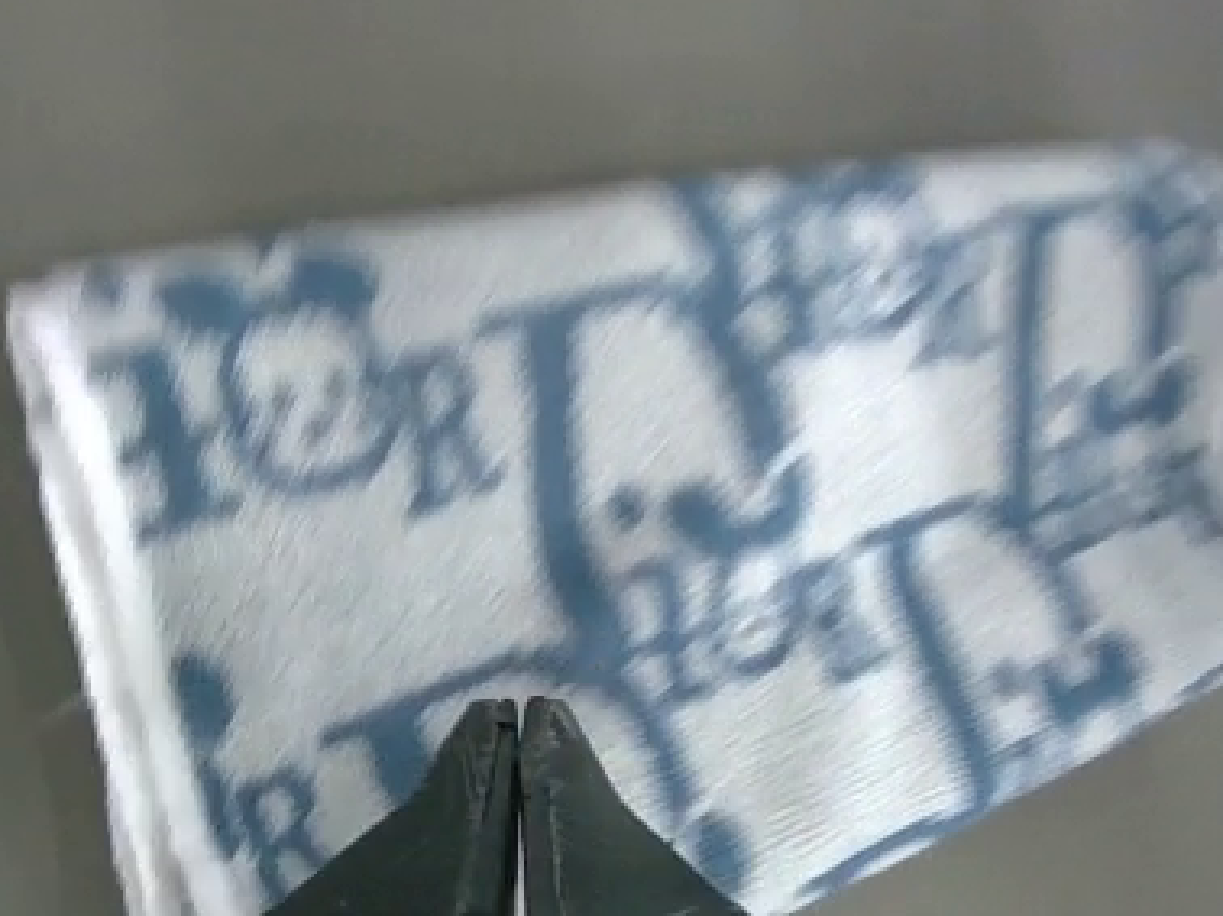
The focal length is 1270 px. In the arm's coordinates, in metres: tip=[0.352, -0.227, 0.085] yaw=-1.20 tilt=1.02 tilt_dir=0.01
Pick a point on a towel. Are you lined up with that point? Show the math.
Towel: at (833, 470)
Where the gripper would land if it went straight down: (358, 711)
Error right in the picture: about 0.093 m
Error up in the picture: about 0.042 m
Picture right, in the arm's axes = (cos(yaw), sin(yaw)) = (cos(-1.20), sin(-1.20)) = (0.362, -0.932)
Picture up, in the arm's axes = (-sin(yaw), cos(yaw)) = (0.932, 0.362)
Move = error right * picture right + error up * picture up = 0.093 * (0.362, -0.932) + 0.042 * (0.932, 0.362) = (0.073, -0.071) m
New position = tip + move = (0.352, -0.227) + (0.073, -0.071) = (0.425, -0.298) m
Length of the move = sqrt(0.073^2 + (-0.071)^2) = 0.102 m
Lined up (within 0.02 m)? 0.102 >= 0.02, so no
